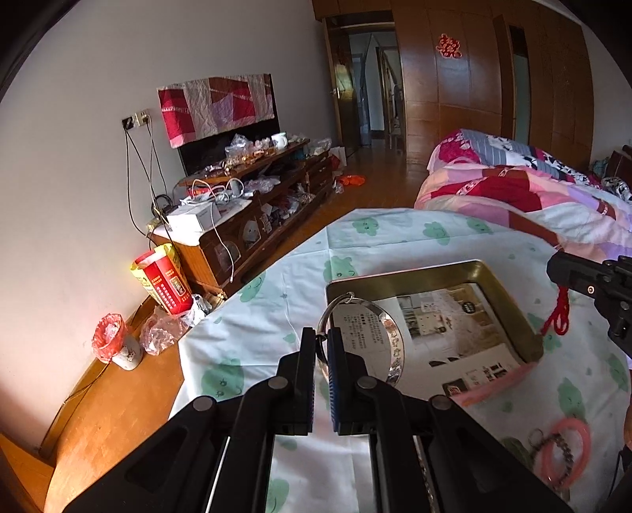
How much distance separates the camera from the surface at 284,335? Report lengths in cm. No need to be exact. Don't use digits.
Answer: Twenty-six centimetres.
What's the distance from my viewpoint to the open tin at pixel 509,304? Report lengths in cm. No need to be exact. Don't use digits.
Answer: Twenty centimetres.
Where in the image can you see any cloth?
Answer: 252,339
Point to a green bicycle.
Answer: No green bicycle in view.
